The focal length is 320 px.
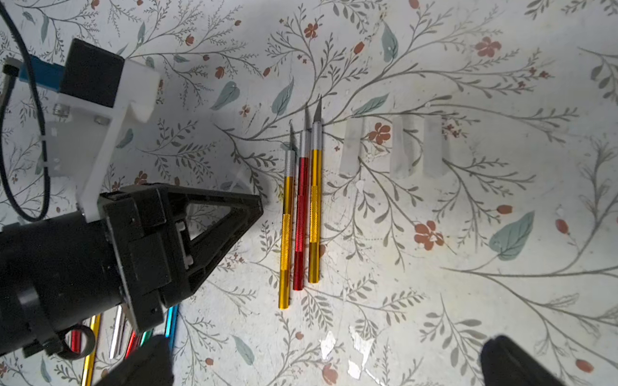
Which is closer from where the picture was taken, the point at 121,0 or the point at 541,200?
the point at 541,200

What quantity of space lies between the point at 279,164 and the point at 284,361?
14.1 cm

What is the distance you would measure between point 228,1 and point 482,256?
0.304 m

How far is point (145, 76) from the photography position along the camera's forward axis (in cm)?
19.6

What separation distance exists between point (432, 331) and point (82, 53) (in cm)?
25.6

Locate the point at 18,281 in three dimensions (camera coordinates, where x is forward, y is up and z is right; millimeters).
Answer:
(164, -38, -136)

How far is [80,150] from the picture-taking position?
0.186 meters

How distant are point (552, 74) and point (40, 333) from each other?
0.313m

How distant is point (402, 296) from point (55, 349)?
19.8cm

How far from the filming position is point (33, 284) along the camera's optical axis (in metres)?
0.166

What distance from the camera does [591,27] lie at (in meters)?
0.178

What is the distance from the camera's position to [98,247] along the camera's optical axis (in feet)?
0.598

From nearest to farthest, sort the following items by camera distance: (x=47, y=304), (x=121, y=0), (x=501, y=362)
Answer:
1. (x=501, y=362)
2. (x=47, y=304)
3. (x=121, y=0)

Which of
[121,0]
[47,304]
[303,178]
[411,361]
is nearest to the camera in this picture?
[47,304]

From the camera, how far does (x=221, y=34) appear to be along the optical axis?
30.6 cm

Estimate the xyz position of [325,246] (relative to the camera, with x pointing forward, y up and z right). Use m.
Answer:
(0.242, -0.037, 0.013)

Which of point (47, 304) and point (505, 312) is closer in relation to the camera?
point (47, 304)

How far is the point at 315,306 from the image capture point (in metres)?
0.241

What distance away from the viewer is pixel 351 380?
22.6 centimetres

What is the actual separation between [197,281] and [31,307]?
0.250 ft

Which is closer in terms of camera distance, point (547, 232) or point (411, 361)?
point (547, 232)

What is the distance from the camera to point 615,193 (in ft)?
0.551

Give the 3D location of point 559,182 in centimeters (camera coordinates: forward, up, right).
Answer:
(18.0, 0.6, 15.1)
